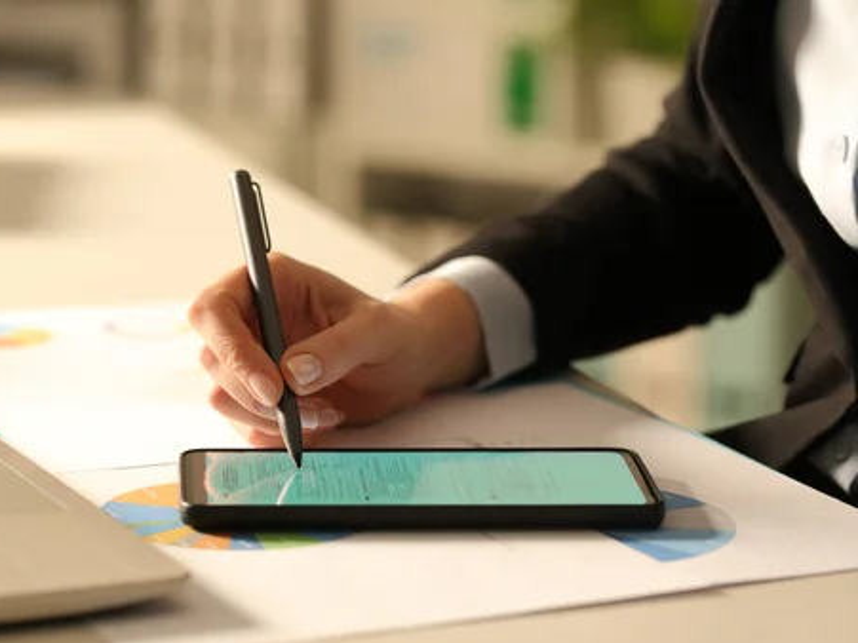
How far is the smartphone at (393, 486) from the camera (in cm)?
98.1
